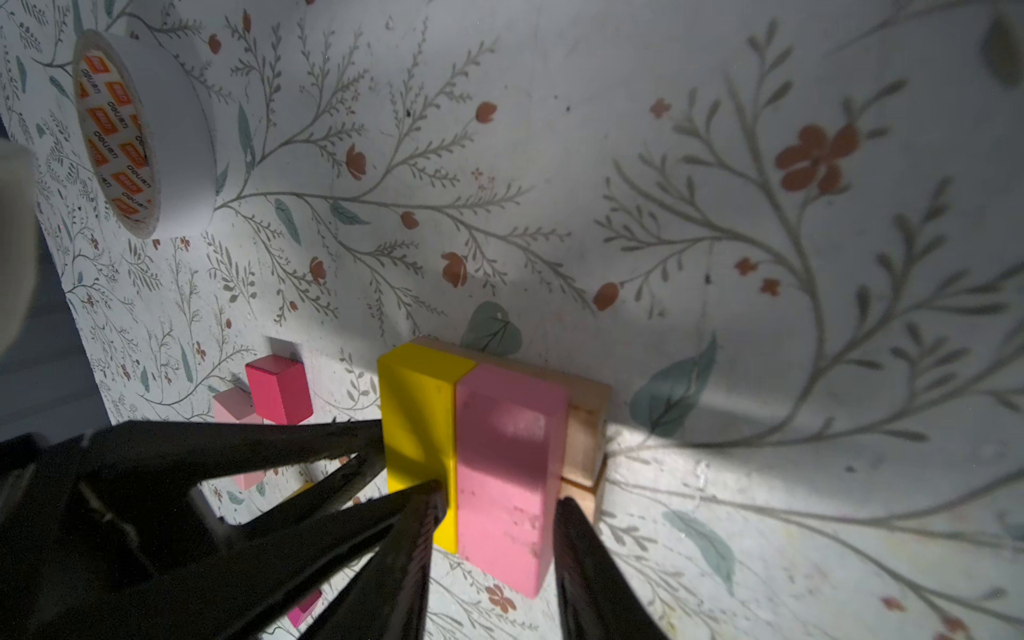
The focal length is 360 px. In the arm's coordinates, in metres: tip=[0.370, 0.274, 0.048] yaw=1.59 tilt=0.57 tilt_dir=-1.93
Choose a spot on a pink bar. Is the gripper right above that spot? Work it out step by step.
Pink bar: pixel (507, 443)
Spot straight below the gripper: (503, 498)
Error right in the image ≈ 0.000 m
Error up in the image ≈ 0.017 m
Image right, in the arm's axes = (cos(yaw), sin(yaw)) = (cos(1.59), sin(1.59)) = (-0.019, 1.000)
Image up, in the arm's axes = (-sin(yaw), cos(yaw)) = (-1.000, -0.019)
Move = error right × image right + error up × image up = 0.000 × (-0.019, 1.000) + 0.017 × (-1.000, -0.019) = (-0.017, 0.000) m
Target = tip + move = (0.370, 0.274) + (-0.017, 0.000) = (0.353, 0.274) m
Length of the move = √((-0.017)² + 0.000²) = 0.017 m
Lined up (within 0.02 m)? 0.017 < 0.02, so yes
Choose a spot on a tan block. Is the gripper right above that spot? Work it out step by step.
Tan block: pixel (584, 432)
Spot straight below the gripper: (503, 498)
Error right in the image ≈ 0.017 m
Error up in the image ≈ 0.017 m
Image right, in the arm's axes = (cos(yaw), sin(yaw)) = (cos(1.59), sin(1.59)) = (-0.019, 1.000)
Image up, in the arm's axes = (-sin(yaw), cos(yaw)) = (-1.000, -0.019)
Move = error right × image right + error up × image up = 0.017 × (-0.019, 1.000) + 0.017 × (-1.000, -0.019) = (-0.017, 0.017) m
Target = tip + move = (0.370, 0.274) + (-0.017, 0.017) = (0.353, 0.291) m
Length of the move = √((-0.017)² + 0.017²) = 0.024 m
Lined up (within 0.02 m)? 0.024 ≥ 0.02, so no
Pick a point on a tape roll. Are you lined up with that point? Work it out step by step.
Tape roll: pixel (150, 127)
Spot straight below the gripper: (503, 498)
Error right in the image ≈ -0.183 m
Error up in the image ≈ 0.106 m
Image right, in the arm's axes = (cos(yaw), sin(yaw)) = (cos(1.59), sin(1.59)) = (-0.019, 1.000)
Image up, in the arm's axes = (-sin(yaw), cos(yaw)) = (-1.000, -0.019)
Move = error right × image right + error up × image up = -0.183 × (-0.019, 1.000) + 0.106 × (-1.000, -0.019) = (-0.103, -0.185) m
Target = tip + move = (0.370, 0.274) + (-0.103, -0.185) = (0.267, 0.089) m
Length of the move = √((-0.103)² + (-0.185)²) = 0.212 m
Lined up (within 0.02 m)? 0.212 ≥ 0.02, so no
